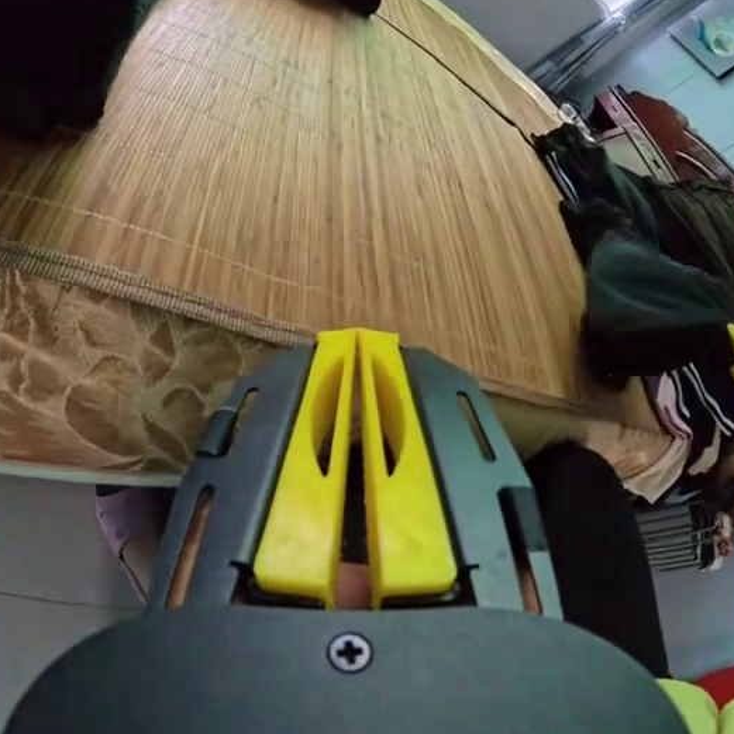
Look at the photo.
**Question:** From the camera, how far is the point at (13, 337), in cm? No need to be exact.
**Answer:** 17

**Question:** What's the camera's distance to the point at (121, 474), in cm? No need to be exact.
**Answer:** 26

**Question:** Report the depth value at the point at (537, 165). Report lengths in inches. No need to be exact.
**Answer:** 34

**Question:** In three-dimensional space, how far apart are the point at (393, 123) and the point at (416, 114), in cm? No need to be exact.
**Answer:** 9

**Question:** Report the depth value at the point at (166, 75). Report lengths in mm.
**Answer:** 263

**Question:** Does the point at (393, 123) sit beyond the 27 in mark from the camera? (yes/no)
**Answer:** no

